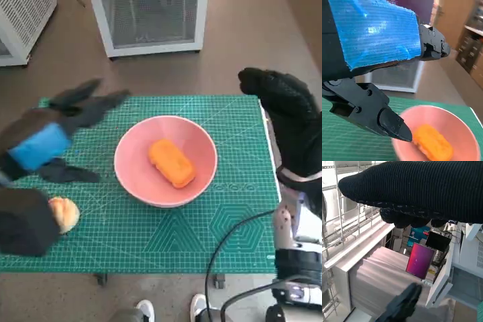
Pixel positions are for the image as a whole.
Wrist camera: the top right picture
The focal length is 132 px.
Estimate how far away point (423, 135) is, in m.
0.322
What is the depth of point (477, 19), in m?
3.324
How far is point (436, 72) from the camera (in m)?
2.681
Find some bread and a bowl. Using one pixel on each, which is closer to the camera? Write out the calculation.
Bread: at (432, 146), depth: about 30.2 cm
Bowl: at (462, 131), depth: about 35.7 cm
Comparison: 30.2 < 35.7
Closer to the camera: bread
